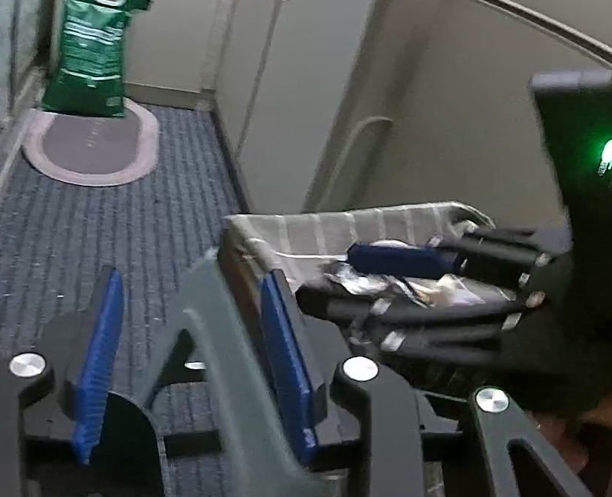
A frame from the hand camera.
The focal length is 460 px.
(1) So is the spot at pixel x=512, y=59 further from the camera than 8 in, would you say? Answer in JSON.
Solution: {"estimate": true}
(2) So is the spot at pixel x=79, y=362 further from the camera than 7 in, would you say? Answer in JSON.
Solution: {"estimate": false}
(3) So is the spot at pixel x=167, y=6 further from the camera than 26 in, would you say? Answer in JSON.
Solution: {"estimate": true}
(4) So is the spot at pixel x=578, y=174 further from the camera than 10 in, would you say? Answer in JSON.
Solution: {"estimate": false}
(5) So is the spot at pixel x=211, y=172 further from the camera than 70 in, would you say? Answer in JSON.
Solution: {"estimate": false}
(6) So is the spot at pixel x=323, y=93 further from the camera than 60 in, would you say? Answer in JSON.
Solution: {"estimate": false}
